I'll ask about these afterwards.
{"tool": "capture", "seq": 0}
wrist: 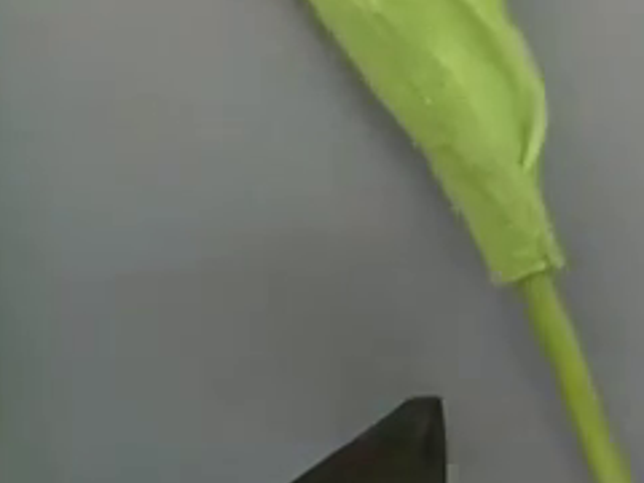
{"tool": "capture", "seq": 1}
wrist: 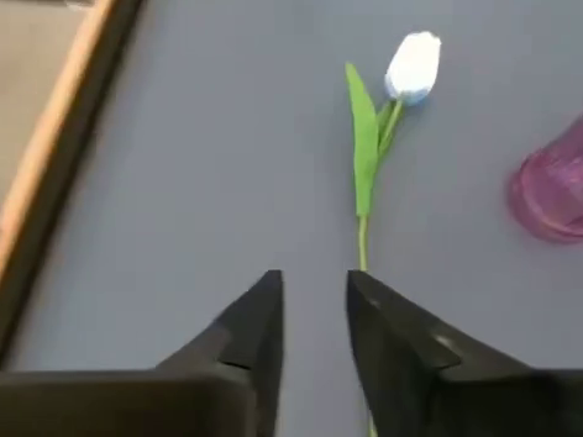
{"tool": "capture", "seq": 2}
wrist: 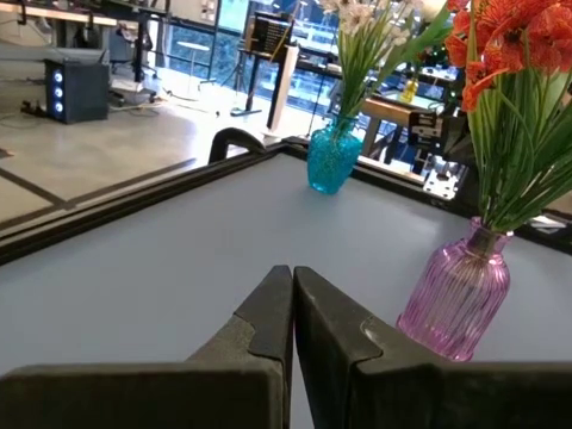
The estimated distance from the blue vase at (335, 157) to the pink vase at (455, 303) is 37.1 cm.
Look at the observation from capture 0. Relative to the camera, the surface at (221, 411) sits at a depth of 11.6 cm.
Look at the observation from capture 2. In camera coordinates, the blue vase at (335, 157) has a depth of 62.4 cm.
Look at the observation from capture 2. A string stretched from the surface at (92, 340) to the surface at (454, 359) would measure 28.1 cm.
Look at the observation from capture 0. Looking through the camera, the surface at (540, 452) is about 11.5 cm away.
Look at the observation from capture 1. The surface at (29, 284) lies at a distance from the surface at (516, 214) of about 34.6 cm.
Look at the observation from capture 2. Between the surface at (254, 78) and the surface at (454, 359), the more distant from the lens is the surface at (254, 78).
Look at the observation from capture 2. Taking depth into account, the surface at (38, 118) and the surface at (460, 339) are 362.7 cm apart.
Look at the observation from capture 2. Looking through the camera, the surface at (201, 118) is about 420.1 cm away.
